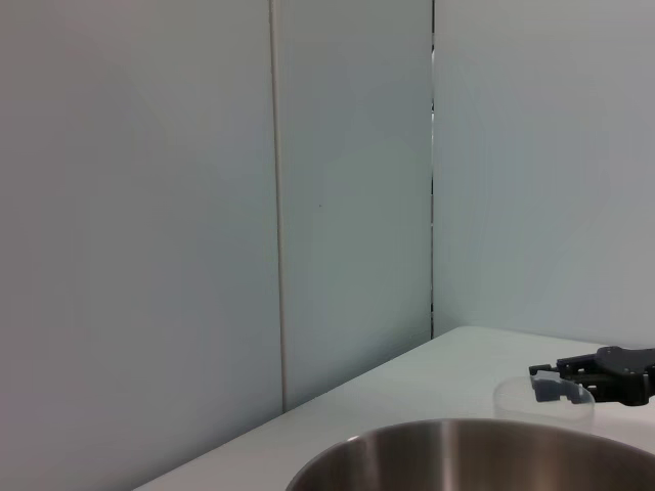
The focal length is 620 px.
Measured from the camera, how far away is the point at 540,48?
0.838 meters

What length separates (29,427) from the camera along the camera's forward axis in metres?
0.436

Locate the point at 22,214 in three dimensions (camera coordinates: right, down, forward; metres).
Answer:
(-0.198, -0.022, 0.418)

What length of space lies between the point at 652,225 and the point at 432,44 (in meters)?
0.392

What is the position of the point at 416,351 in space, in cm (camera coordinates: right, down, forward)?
(12.8, 13.9, 83.6)

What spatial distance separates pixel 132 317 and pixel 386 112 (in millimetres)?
454

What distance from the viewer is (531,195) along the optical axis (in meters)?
0.871

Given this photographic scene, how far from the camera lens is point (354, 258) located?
2.506 feet

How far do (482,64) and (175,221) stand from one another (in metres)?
0.557

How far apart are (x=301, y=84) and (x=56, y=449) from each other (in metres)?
0.410

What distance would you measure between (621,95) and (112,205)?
25.34 inches

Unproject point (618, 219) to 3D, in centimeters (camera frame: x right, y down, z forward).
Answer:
(38.6, -3.7, 81.4)

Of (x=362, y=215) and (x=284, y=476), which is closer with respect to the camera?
(x=284, y=476)

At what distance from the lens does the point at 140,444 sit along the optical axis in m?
0.511

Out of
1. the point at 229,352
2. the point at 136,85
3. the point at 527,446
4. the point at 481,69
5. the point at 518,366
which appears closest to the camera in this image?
the point at 527,446

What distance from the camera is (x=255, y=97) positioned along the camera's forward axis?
1.946 ft

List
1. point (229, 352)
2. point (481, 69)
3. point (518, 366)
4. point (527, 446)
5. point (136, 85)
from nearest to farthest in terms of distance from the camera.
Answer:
point (527, 446) < point (136, 85) < point (229, 352) < point (518, 366) < point (481, 69)

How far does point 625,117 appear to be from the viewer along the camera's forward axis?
792mm

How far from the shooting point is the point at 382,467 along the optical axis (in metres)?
0.367

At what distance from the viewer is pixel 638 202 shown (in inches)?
31.43

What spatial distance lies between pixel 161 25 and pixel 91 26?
6.5 centimetres

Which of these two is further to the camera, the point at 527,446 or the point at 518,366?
the point at 518,366

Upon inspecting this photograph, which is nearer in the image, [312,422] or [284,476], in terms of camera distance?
[284,476]
